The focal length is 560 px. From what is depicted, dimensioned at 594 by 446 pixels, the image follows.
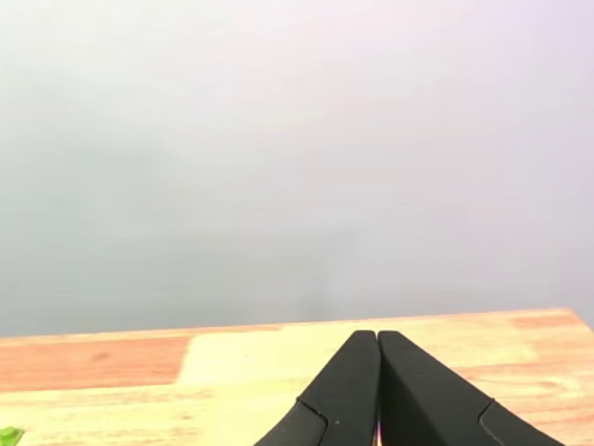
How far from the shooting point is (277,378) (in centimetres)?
44.3

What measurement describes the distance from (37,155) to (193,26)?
14.07 inches

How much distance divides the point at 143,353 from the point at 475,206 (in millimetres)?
723

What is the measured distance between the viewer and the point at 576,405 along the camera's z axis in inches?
15.08

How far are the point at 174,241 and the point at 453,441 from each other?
3.380ft

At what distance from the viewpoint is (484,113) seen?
0.975 meters

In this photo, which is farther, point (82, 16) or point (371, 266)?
point (371, 266)

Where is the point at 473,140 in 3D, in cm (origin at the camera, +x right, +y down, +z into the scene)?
(31.5, -14.6, 99.0)

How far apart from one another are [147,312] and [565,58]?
0.895m

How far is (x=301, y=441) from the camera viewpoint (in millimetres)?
62

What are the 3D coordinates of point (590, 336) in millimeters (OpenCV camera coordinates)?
(259, 100, 470)

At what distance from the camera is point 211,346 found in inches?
19.70

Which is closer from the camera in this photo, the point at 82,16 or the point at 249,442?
the point at 249,442

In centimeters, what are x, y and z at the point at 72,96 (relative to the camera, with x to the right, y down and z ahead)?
(-38.0, -21.3, 98.4)

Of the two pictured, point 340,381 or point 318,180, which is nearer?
point 340,381

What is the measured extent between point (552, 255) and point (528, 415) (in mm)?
752

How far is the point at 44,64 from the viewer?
969mm

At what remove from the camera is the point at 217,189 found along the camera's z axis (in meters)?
1.030

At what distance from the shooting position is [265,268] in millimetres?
1076

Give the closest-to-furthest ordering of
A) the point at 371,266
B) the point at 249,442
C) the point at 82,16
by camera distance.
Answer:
the point at 249,442 → the point at 82,16 → the point at 371,266

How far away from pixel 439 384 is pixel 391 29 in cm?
93.8

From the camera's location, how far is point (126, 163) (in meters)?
1.018

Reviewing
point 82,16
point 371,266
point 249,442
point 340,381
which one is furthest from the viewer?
point 371,266
